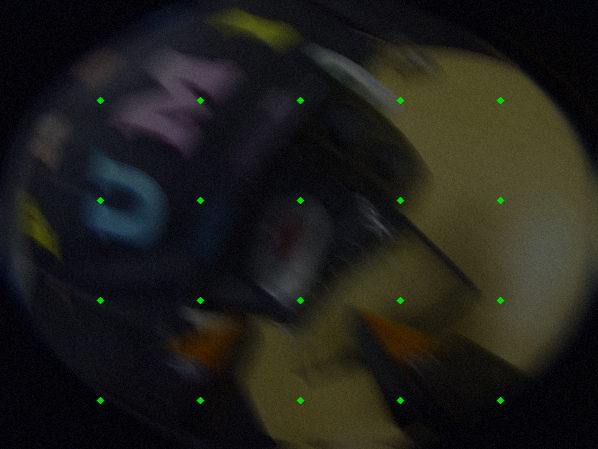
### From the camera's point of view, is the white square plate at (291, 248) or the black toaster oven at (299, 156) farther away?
the white square plate

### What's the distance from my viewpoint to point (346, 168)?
roughly 16.7 cm

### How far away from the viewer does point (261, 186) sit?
roughly 15.2 cm

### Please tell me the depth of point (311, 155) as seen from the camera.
roughly 15.1 cm

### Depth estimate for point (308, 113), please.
roughly 12.8 cm

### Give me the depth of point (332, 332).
roughly 25.7 cm

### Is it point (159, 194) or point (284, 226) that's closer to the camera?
point (284, 226)

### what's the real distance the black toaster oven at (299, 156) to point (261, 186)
roughly 3.9 cm

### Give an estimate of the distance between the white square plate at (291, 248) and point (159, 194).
roughly 56.0 cm

